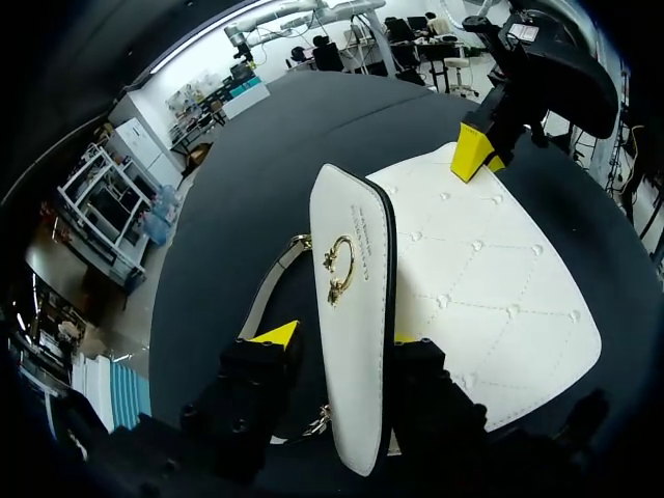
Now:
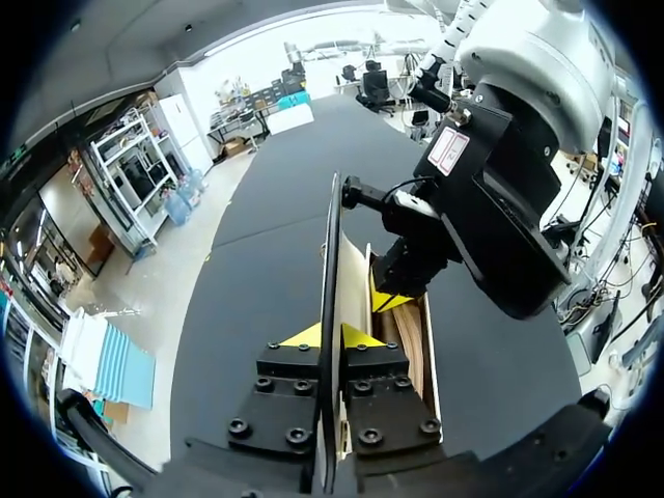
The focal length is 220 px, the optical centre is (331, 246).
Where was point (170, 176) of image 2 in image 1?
[143, 199]
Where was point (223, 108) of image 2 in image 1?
[180, 120]
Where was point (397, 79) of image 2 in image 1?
[348, 49]
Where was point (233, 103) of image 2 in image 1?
[189, 112]
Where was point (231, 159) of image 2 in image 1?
[200, 167]
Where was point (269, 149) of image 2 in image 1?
[228, 131]
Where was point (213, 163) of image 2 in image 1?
[182, 176]
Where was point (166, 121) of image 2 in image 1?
[127, 147]
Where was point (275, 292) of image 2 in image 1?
[246, 249]
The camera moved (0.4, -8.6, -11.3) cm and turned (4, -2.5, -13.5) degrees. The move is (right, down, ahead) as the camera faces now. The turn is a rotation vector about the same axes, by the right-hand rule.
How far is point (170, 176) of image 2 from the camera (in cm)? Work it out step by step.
Match in image 1: (143, 199)
Lens distortion: too large to triangulate
Estimated depth: about 293.6 cm
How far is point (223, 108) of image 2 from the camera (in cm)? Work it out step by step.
Match in image 1: (180, 120)
Lens distortion: too large to triangulate
Estimated depth: about 413.6 cm
